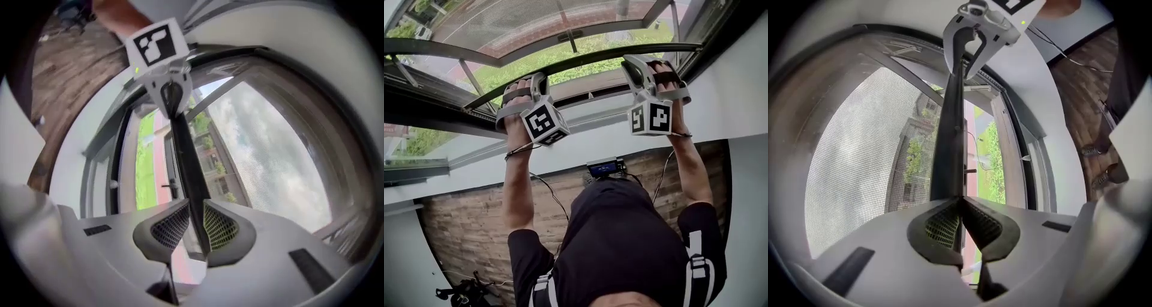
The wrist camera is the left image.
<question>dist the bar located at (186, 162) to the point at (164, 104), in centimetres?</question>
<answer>Just about 14.7 centimetres.</answer>
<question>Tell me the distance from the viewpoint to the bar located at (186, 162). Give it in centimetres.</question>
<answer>15.7 centimetres from the camera.</answer>
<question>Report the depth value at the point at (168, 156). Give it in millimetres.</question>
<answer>Estimated at 620 millimetres.</answer>
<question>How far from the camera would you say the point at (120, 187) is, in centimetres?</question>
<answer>26.3 centimetres.</answer>
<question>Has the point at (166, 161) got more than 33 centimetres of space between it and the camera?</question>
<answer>yes</answer>
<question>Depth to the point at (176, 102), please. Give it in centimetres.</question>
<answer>Somewhere near 20.0 centimetres.</answer>
